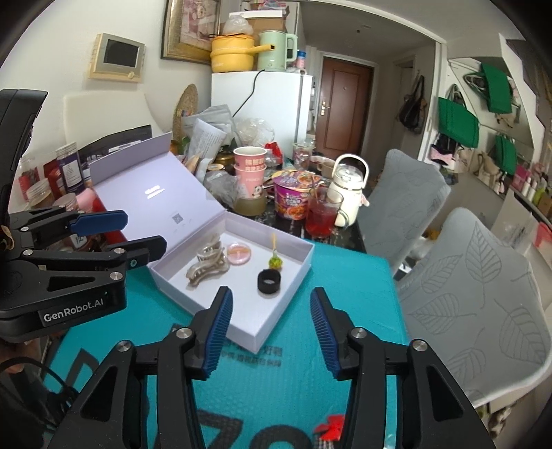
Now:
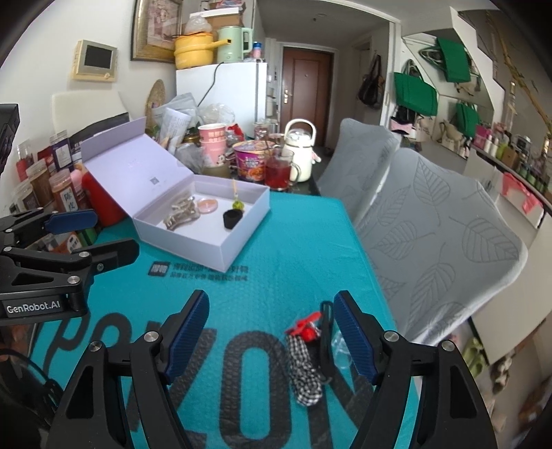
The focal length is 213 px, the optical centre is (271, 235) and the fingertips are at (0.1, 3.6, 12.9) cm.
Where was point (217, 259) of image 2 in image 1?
[248, 334]
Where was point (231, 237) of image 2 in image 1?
[265, 306]
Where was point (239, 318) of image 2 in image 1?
[269, 411]
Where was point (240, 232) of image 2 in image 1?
[276, 300]
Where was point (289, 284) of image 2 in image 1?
[326, 375]
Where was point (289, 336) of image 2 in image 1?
[319, 438]
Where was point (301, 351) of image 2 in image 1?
out of view
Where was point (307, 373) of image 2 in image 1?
out of view
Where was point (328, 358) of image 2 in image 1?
out of view
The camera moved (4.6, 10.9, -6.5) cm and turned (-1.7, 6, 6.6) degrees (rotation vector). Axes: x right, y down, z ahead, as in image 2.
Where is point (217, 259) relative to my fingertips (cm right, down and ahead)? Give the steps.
In image 1: (248, 334)
Lens distortion: too large to triangulate
Depth by eye ≈ 33.6 cm
Right of the camera ≈ -8.7 cm
Down from the camera ≈ 3.9 cm
From the fingertips = (right, down, depth) − fingertips = (-8.7, 3.9, 33.6) − (0.1, 3.6, 12.9) = (-8.8, 0.3, 20.7) cm
Between the fingers? no
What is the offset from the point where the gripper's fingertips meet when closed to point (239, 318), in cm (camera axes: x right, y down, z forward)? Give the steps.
In image 1: (269, 411)
Lens distortion: too large to triangulate
Depth by eye ≈ 28.1 cm
Right of the camera ≈ -4.5 cm
Down from the camera ≈ 11.7 cm
From the fingertips = (right, down, depth) − fingertips = (-4.5, 11.7, 28.1) − (0.1, 3.6, 12.9) = (-4.6, 8.1, 15.2) cm
Between the fingers? no
